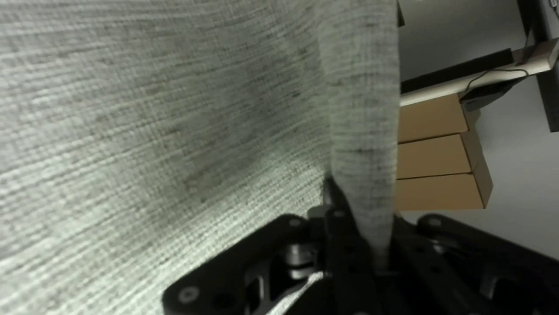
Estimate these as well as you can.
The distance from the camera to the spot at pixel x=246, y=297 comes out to 9.3 cm.
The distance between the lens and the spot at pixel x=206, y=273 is 9.4 cm.
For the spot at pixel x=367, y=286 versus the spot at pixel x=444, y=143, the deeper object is the spot at pixel x=444, y=143.
